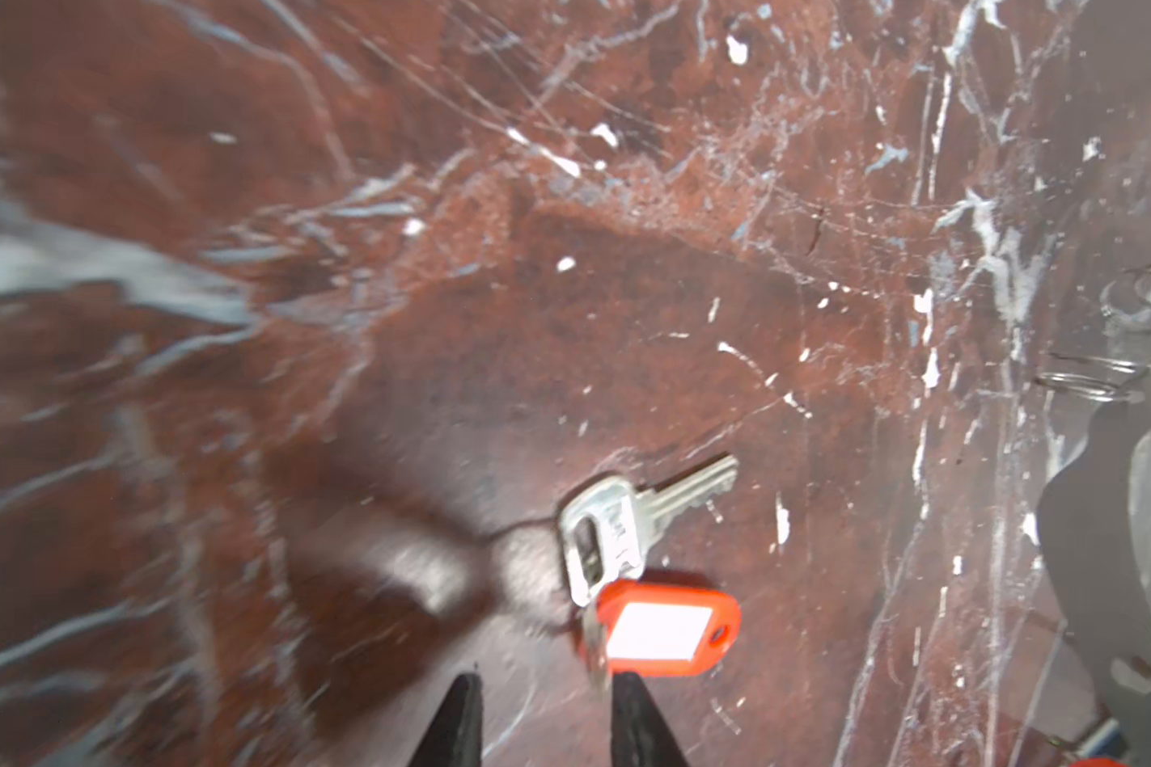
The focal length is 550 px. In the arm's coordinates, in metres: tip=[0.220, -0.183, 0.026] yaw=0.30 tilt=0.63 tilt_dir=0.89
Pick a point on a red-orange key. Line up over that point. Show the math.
Red-orange key: pixel (671, 626)
Where the gripper would land: (492, 653)
Offset right in the image ~ 0.044 m
Offset up in the image ~ -0.005 m, ignoring height (the point only appears above the landing spot because of the viewpoint)
Image right, in the arm's axes = (cos(yaw), sin(yaw)) = (cos(0.30), sin(0.30)) = (0.955, 0.296)
Image up, in the arm's axes = (-sin(yaw), cos(yaw)) = (-0.296, 0.955)
Move = offset right * image right + offset up * image up = 0.044 * (0.955, 0.296) + (-0.005) * (-0.296, 0.955) = (0.043, 0.008) m
Goal = tip + move = (0.220, -0.183) + (0.043, 0.008) = (0.263, -0.175) m
Distance to move = sqrt(0.043**2 + 0.008**2) = 0.044 m
Lined up to begin with (within 0.02 m)? 0.044 >= 0.02, so no
